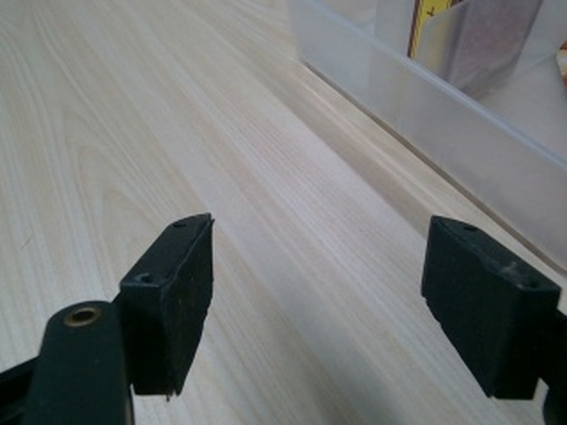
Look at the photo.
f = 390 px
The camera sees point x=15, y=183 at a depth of 21.3 cm.
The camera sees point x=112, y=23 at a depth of 30.5 cm.
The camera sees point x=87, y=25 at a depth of 30.8 cm.
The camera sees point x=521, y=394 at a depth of 7.2 cm.
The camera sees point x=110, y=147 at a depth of 22.1 cm.
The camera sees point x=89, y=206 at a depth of 19.7 cm.
